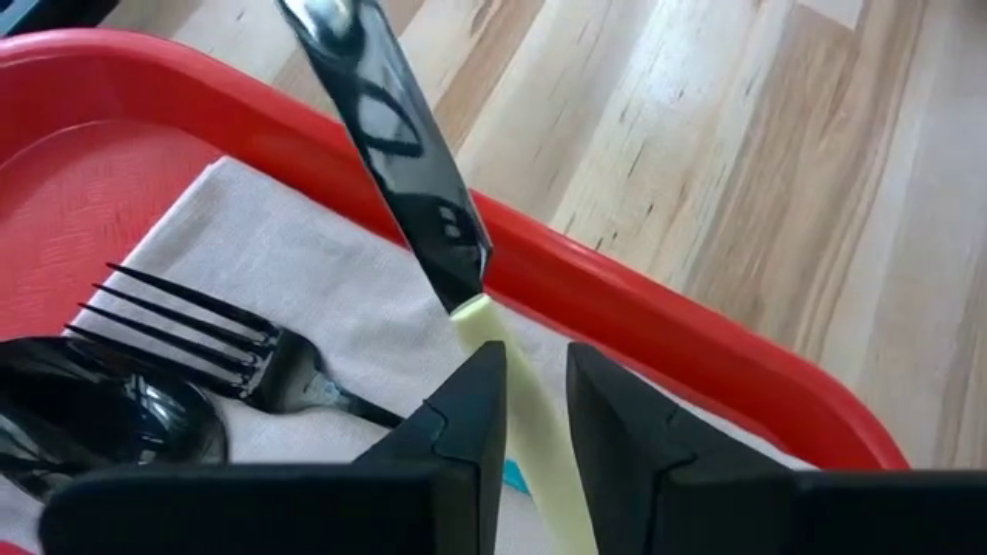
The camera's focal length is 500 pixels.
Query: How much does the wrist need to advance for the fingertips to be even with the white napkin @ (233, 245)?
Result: The white napkin @ (233, 245) is 2.3 in ahead.
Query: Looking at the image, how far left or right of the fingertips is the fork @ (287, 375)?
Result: Should be 3.0 in to the left.
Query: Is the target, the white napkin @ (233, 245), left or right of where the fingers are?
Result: That's left.
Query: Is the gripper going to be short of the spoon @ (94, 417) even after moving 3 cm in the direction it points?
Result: No.
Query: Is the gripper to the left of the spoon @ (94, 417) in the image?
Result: No.
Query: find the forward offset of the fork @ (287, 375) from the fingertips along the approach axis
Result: Looks like 1.5 in.
